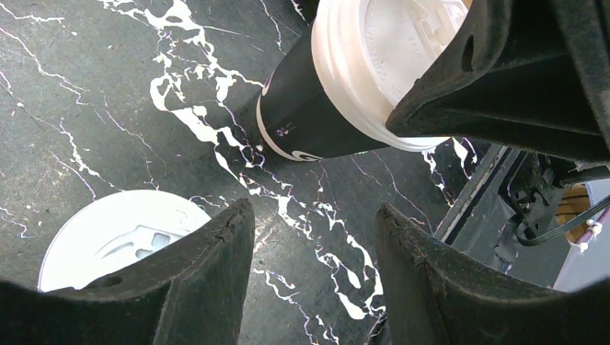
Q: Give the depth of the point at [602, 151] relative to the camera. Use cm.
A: In this image, the depth of the point at [602, 151] is roughly 11.4 cm.
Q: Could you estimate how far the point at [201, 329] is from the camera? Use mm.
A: Looking through the camera, the point at [201, 329] is about 85 mm away.
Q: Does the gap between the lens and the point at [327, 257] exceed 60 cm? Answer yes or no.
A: no
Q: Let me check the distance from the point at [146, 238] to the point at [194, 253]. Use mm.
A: distance from the point at [146, 238] to the point at [194, 253] is roughly 119 mm
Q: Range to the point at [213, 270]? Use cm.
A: The point at [213, 270] appears at a camera distance of 9.4 cm.
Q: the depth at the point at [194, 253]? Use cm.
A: The estimated depth of the point at [194, 253] from the camera is 9.6 cm.
